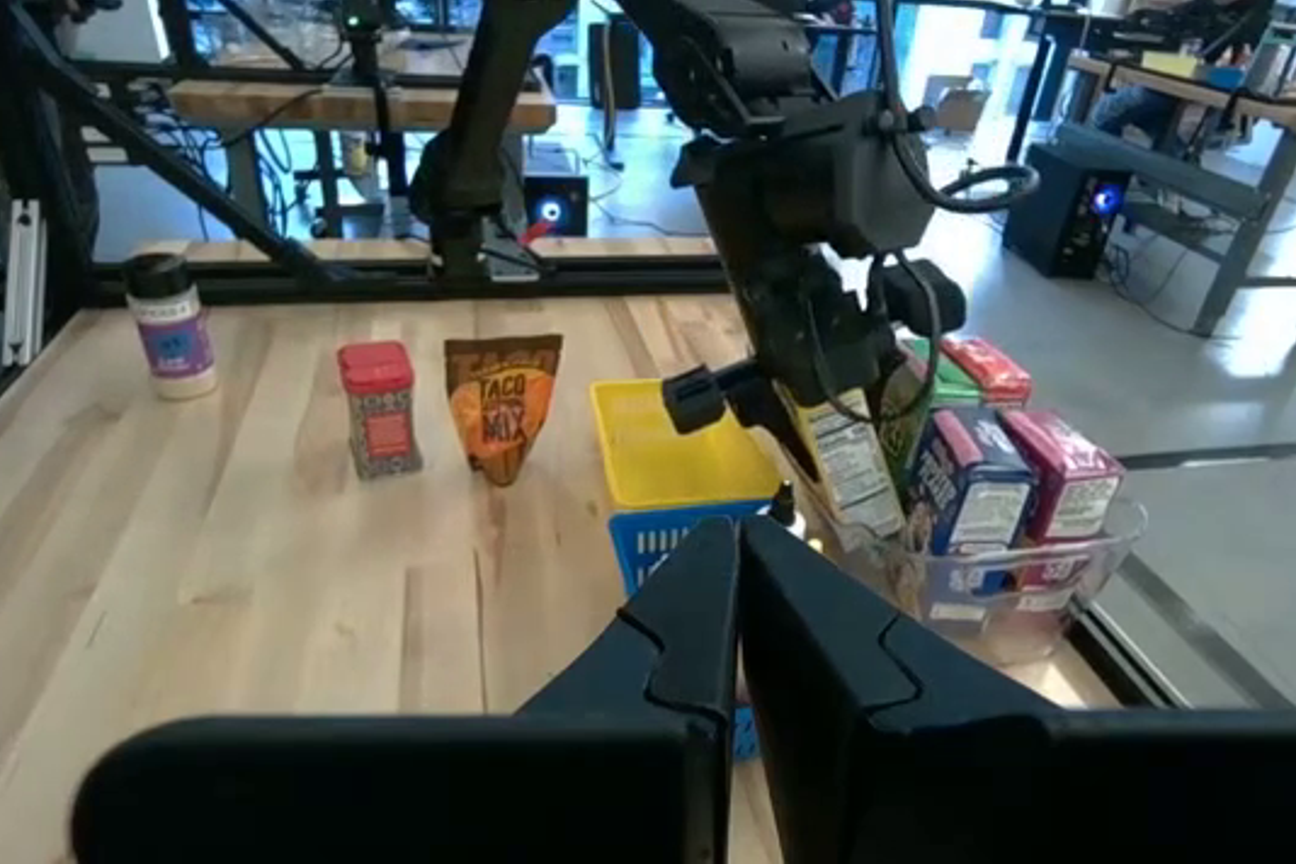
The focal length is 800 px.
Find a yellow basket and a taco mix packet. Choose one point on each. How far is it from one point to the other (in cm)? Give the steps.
Yellow basket: pixel (700, 467), depth ≈ 62.1 cm
Taco mix packet: pixel (501, 370), depth ≈ 54.6 cm
Difference across the image ≈ 15.6 cm
Depth difference = 62.1 - 54.6 = 7.5 cm
Straight-line distance = √(difference across the image² + depth difference²) = √(15.6² + 7.5²) = 17.3 cm
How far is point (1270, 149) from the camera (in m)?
2.83
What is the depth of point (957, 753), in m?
0.05
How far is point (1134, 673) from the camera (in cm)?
46.2
